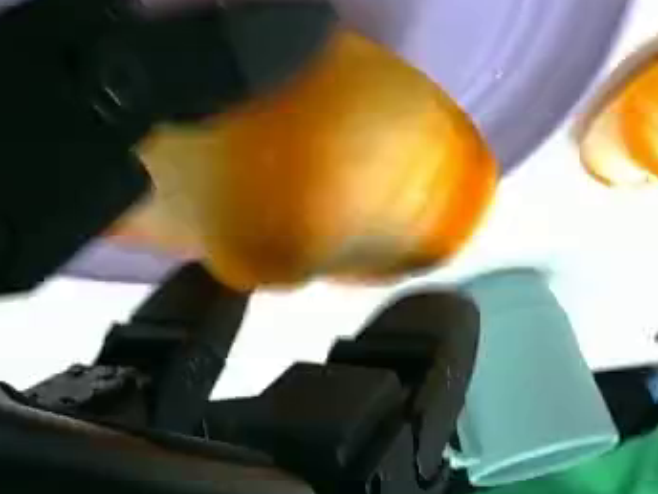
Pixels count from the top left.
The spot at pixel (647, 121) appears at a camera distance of 0.258 metres.
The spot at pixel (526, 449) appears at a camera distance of 0.345 metres.
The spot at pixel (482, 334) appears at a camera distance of 0.380 metres.
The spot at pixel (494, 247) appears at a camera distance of 0.371 metres.
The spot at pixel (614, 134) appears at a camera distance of 0.270 metres.
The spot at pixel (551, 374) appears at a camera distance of 0.364 metres.
